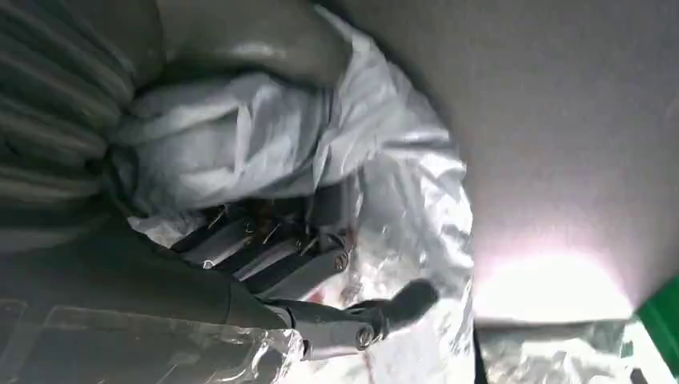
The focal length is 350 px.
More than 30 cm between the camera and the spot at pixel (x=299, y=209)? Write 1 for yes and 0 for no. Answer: 0
